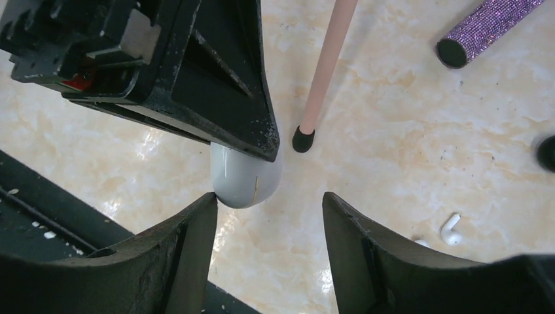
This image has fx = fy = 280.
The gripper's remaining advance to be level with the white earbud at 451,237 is 3.6 cm.
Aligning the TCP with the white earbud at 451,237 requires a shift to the right.
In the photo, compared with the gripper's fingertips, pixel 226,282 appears lower.
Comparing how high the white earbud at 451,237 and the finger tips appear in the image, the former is lower.
